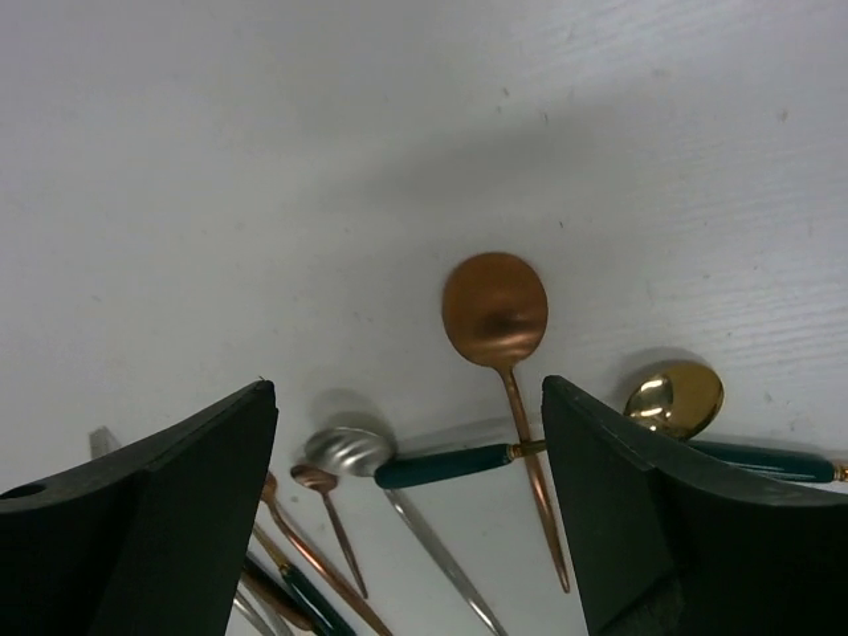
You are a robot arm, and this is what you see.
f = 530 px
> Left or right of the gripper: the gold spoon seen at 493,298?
right
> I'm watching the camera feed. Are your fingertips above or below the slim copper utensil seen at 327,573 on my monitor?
above
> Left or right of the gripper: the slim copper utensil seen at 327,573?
left
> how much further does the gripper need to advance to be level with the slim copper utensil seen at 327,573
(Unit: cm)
approximately 1.7 cm
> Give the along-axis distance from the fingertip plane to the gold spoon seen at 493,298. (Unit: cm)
approximately 8.0 cm
